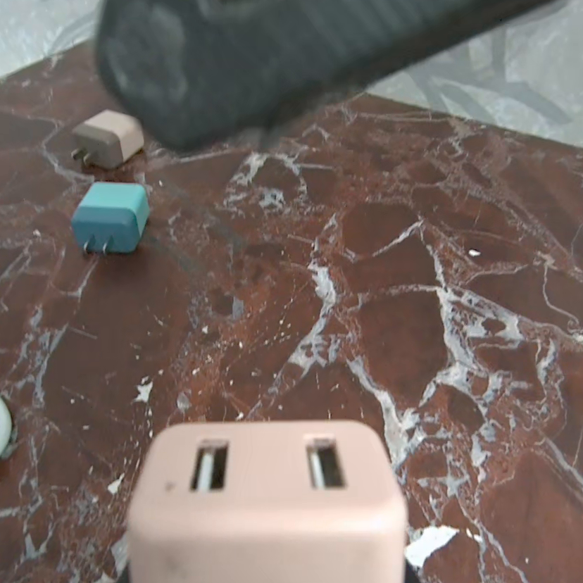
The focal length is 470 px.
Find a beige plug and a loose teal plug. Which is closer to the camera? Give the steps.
Beige plug: pixel (108, 139), depth ≈ 39.2 cm
Loose teal plug: pixel (111, 220), depth ≈ 31.9 cm
Comparison: 31.9 < 39.2
Closer: loose teal plug
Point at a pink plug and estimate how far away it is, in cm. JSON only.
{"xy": [266, 562], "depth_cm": 6.6}
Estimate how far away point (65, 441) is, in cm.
24.0
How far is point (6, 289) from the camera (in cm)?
31.0
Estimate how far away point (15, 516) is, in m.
0.21
